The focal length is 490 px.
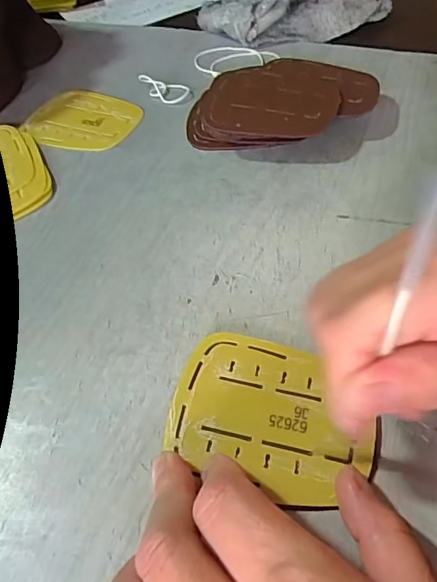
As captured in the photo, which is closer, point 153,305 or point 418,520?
point 418,520

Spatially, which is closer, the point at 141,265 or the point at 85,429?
the point at 85,429

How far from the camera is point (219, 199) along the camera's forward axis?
0.30 m

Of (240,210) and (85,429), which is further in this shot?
(240,210)

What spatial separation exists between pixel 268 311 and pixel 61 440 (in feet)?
0.37

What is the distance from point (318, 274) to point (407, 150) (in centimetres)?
12.4

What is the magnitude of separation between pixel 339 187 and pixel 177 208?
10.1 centimetres

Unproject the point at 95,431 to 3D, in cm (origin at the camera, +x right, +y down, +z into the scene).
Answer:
(-5.3, 6.1, 21.4)

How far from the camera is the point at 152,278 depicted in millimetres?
267

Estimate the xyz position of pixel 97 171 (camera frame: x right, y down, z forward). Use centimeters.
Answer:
(-8.2, -8.1, 33.0)

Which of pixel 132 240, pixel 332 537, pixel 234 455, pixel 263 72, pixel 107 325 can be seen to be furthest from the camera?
pixel 263 72

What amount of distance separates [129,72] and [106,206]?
0.16 meters

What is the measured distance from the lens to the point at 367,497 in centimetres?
17.3

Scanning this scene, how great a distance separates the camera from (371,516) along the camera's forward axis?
0.17 metres

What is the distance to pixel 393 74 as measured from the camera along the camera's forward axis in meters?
0.38

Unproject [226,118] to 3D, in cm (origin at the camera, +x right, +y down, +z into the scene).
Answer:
(0.5, -11.2, 31.5)

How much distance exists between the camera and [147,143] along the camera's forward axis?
34.6cm

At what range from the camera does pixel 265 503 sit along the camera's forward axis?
0.14 metres

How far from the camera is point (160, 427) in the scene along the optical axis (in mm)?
213

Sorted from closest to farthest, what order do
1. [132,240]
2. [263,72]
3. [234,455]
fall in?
[234,455] → [132,240] → [263,72]

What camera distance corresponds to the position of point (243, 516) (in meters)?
0.14

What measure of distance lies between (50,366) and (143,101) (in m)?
0.23

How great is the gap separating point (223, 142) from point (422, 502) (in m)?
0.25
